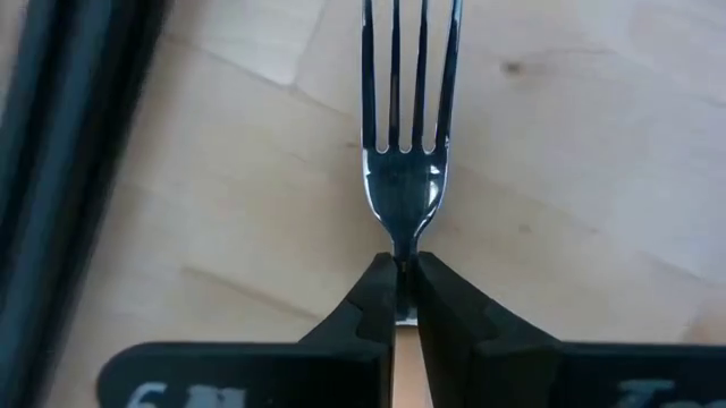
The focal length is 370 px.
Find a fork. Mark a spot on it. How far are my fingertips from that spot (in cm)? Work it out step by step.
Where the fingertips would meet: pixel (400, 271), depth ≈ 11.0 cm
Fork: pixel (404, 175), depth ≈ 10.3 cm
Forward = object depth − fingertip depth = 10.3 − 11.0 = -0.7 cm
Right of the fingertips ≈ 0.1 cm
Down from the fingertips ≈ -2.8 cm
Total distance = √(forward² + right² + down²) = √((-0.7)² + 0.1² + (-2.8)²) = 2.9 cm
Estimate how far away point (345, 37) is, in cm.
10.4
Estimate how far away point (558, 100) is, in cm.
10.6
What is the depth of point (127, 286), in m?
0.120
